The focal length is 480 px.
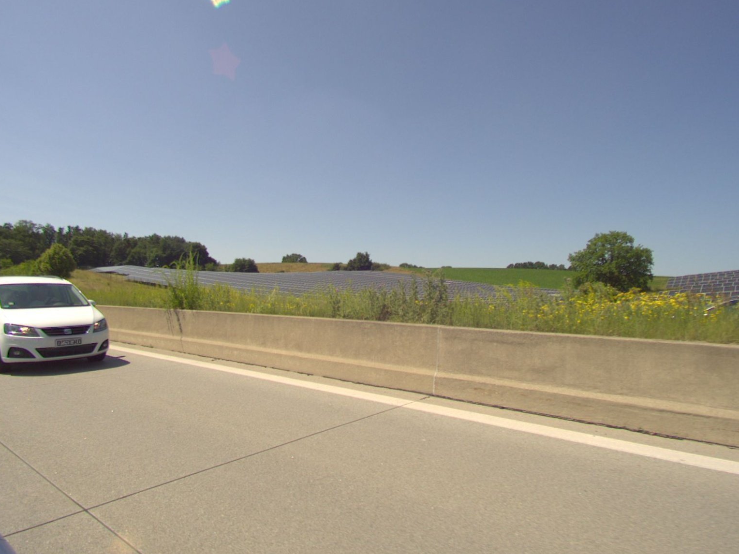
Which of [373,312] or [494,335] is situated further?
[373,312]

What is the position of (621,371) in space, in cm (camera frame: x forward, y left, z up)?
(511, -261, -96)

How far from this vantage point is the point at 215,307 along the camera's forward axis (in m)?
10.4

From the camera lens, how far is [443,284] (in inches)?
346

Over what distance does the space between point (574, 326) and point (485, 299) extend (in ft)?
8.52

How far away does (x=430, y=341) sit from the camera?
6.64 m

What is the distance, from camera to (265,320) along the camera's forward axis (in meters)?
8.94

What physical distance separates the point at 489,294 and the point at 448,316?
0.80 metres

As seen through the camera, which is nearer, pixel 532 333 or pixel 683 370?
pixel 683 370

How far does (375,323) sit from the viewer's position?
24.2 feet

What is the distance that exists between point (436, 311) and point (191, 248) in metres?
7.58

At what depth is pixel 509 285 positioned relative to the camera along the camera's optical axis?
9.23 meters

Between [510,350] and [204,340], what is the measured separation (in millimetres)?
6757

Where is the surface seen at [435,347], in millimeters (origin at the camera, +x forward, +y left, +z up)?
(6568, -887, -935)

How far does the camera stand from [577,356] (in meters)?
5.39

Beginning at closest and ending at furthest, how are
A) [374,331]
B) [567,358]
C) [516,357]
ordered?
[567,358], [516,357], [374,331]

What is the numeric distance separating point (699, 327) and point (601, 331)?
942mm

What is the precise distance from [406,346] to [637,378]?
2876 millimetres

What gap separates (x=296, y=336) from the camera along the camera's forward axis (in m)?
8.33

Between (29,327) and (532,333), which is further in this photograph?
(29,327)

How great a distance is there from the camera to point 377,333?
7264 millimetres

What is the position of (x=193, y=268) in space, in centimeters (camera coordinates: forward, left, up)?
(1176, 435, 22)

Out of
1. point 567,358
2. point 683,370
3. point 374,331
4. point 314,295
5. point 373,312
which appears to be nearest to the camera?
point 683,370
